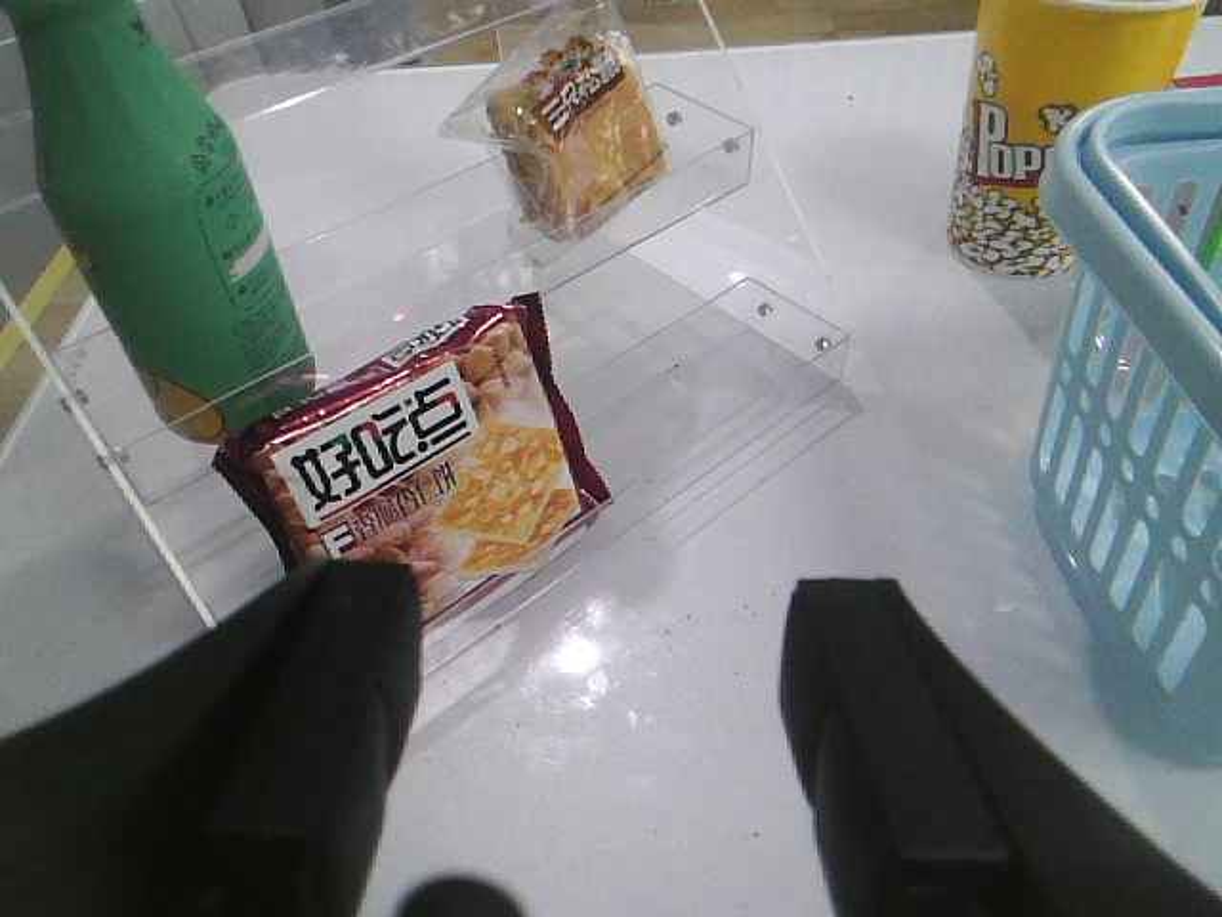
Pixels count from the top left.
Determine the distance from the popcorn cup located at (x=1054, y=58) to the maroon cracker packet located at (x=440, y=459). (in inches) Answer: 14.9 inches
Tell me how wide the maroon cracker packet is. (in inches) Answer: 5.4 inches
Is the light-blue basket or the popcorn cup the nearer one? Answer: the light-blue basket
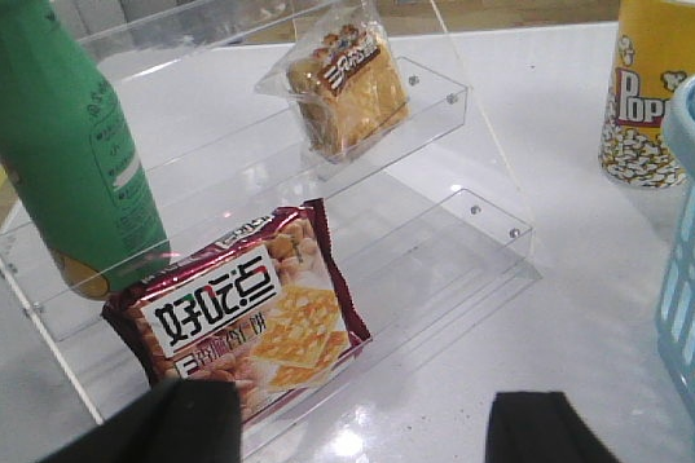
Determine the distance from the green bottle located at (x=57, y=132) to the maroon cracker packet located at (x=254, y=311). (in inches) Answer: 5.6 inches
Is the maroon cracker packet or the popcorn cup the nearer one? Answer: the maroon cracker packet
